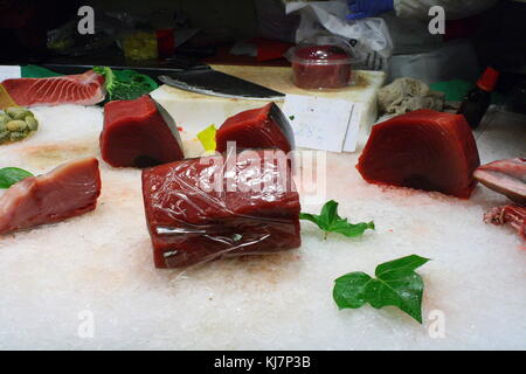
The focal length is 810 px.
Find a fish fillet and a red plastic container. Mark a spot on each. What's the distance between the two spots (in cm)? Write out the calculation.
Fish fillet: pixel (221, 207), depth ≈ 98.5 cm
Red plastic container: pixel (322, 63), depth ≈ 144.1 cm
Gap across the image ≈ 28.9 cm
Depth gap = 144.1 − 98.5 = 45.6 cm
Total distance = √(gap across the image² + depth gap²) = √(28.9² + 45.6²) = 54.0 cm
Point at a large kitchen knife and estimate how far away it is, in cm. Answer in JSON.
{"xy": [217, 84], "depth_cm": 144.4}
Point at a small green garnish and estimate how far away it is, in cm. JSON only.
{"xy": [383, 286], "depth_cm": 95.7}
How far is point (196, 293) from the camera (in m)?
0.985
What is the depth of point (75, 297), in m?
0.984
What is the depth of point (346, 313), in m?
0.957
